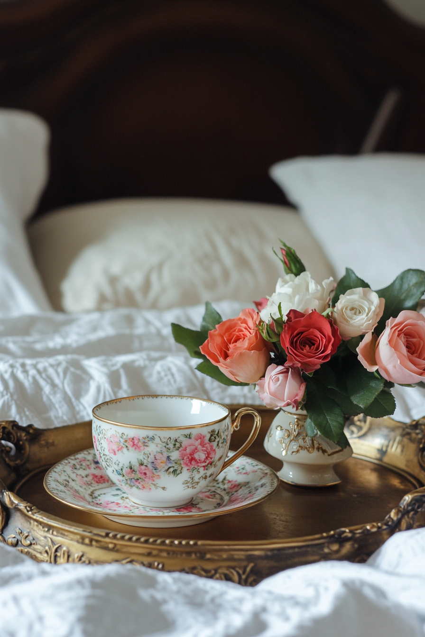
length (the vase foot) - 5 cm
size winner the white porcelain vase or the porcelain saucer - the porcelain saucer
the porcelain teacup length - 10 cm
